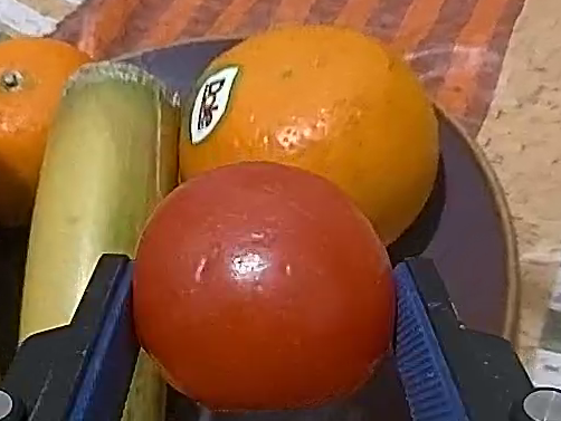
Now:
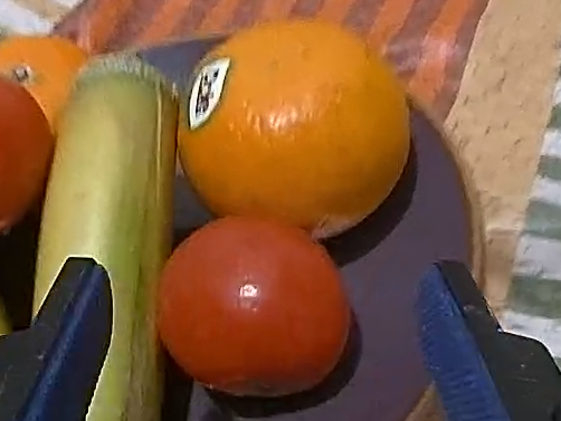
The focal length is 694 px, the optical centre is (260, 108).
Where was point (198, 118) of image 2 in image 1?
[201, 133]
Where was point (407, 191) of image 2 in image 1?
[433, 216]
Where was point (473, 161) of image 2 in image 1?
[507, 182]
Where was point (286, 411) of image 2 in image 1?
out of view
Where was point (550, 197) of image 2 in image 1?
out of view
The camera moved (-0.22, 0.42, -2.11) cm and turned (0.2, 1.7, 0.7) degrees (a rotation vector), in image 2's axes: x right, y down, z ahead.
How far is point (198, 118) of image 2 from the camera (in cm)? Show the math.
Same point in image 1: (201, 133)
Lens distortion: small
With the camera's turn undone = (201, 133) rotated by (-0.2, -1.7, -0.7) degrees = (181, 136)
Shift in y = 136 - 118 = 18 px
Pixels from centre = 136 - 108 = 28 px
Depth = (focal length * move down - pixels from centre * move ahead) / shift = (694 * 0.42 - 28 * (-2.11)) / 18 = (291.48 - (-59.08)) / 18 = 350.56 / 18 = 19.5 cm
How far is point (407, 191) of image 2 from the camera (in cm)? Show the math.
Same point in image 1: (433, 216)
Lens distortion: small
With the camera's turn undone = (433, 216) rotated by (-0.2, -1.7, -0.7) degrees = (413, 216)
Shift in y = 216 - 191 = 25 px
Pixels from centre = 216 - 108 = 108 px
Depth = (focal length * move down - pixels from centre * move ahead) / shift = (694 * 0.42 - 108 * (-2.11)) / 25 = (291.48 - (-227.88)) / 25 = 519.36 / 25 = 20.8 cm
